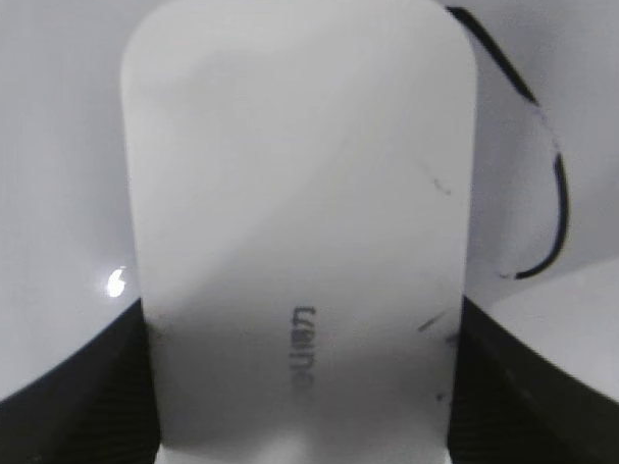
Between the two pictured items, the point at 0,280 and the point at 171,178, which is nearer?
the point at 171,178

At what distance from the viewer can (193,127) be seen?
0.286 feet

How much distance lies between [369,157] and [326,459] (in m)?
0.06

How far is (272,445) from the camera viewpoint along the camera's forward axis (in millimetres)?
106

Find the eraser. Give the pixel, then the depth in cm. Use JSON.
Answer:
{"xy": [299, 234], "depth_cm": 9.2}

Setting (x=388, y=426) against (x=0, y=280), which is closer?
(x=388, y=426)

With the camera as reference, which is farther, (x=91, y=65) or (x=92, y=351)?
(x=91, y=65)

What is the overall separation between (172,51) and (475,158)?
0.250ft

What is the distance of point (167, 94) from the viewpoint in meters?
0.09

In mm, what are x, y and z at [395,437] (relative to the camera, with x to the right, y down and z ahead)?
(18, 42, 105)

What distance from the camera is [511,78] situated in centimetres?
11.5

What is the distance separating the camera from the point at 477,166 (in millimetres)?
124

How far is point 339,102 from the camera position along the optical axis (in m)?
0.09

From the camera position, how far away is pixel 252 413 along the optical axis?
10.4 centimetres

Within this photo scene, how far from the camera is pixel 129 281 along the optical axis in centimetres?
14.6

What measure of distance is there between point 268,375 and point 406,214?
42 millimetres

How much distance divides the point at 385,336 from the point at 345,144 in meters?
0.04

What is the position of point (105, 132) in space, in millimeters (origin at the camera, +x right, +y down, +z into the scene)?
(-53, -26, 130)
